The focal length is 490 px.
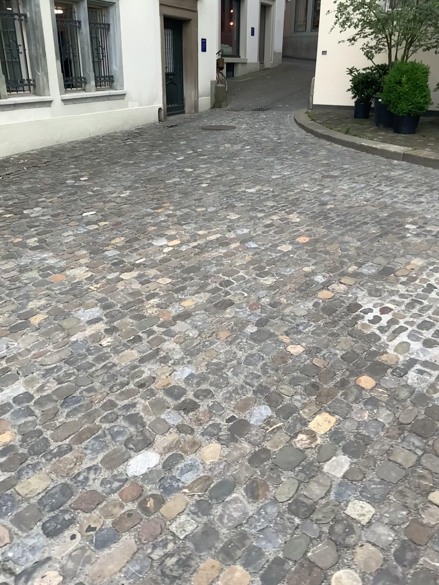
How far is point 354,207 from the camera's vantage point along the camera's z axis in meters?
4.75

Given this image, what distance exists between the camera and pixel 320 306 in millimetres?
2961

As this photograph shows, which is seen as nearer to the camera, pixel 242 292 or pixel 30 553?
pixel 30 553

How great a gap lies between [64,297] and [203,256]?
1.08 m

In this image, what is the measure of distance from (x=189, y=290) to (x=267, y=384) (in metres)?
1.05

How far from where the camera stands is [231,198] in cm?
491

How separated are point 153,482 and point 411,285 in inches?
85.7

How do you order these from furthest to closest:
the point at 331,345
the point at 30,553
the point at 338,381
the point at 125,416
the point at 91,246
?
the point at 91,246 → the point at 331,345 → the point at 338,381 → the point at 125,416 → the point at 30,553

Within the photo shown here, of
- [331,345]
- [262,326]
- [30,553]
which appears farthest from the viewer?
[262,326]

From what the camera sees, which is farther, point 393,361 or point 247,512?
point 393,361

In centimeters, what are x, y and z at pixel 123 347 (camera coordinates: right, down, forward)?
(-50, 33, 258)

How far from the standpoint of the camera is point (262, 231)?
414cm

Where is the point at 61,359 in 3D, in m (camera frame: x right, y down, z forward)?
(-0.80, 0.37, 2.49)

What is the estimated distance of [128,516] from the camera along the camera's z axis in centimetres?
167

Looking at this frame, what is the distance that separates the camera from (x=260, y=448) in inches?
76.5

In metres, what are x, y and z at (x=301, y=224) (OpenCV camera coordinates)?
(0.74, -0.55, 4.31)

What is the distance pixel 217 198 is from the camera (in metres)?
4.91

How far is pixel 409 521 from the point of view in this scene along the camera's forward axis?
163 cm

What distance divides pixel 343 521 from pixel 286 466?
0.29 metres

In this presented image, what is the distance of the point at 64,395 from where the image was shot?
2.23 m

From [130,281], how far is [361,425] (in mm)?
1827

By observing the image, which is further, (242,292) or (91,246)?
(91,246)

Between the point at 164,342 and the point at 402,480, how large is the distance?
1341 millimetres
